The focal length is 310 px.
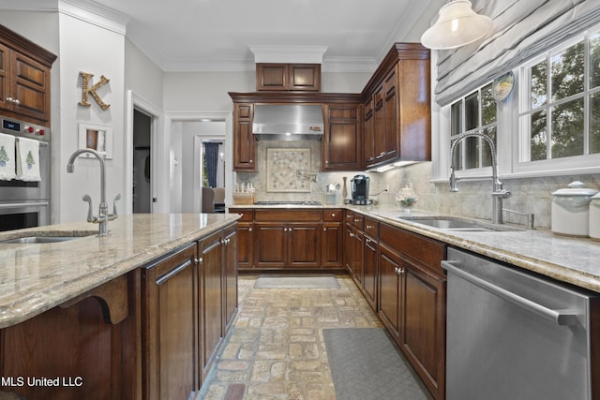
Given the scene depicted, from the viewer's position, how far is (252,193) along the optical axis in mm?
4238

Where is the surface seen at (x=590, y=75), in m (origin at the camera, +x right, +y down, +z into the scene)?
(1.34, -0.57, 1.41)

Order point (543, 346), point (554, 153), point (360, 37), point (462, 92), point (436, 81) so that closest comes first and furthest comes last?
point (543, 346) → point (554, 153) → point (462, 92) → point (436, 81) → point (360, 37)

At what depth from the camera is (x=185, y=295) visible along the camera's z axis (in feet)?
4.29

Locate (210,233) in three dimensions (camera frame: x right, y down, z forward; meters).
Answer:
(-0.49, 0.18, 1.67)

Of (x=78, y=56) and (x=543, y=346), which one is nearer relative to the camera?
(x=543, y=346)

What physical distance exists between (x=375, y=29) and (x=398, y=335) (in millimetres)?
3406

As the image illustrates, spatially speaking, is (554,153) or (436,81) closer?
(554,153)

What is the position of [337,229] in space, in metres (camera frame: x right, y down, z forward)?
(0.48, 0.37, 3.89)

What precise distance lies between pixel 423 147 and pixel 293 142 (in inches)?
86.2

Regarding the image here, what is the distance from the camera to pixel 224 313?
2.06 meters

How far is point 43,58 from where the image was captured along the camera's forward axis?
297 cm

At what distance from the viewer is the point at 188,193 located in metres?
6.90

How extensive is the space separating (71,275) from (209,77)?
443 centimetres

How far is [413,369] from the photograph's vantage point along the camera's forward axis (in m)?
1.81

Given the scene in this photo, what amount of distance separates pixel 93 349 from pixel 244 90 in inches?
163

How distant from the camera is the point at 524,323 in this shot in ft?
2.86

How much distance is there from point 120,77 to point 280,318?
320 centimetres

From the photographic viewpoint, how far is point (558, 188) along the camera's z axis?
4.84ft

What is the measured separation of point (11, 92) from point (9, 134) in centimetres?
39

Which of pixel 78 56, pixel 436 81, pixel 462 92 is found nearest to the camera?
pixel 462 92

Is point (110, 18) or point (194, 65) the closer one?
point (110, 18)

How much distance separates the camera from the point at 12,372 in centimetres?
90
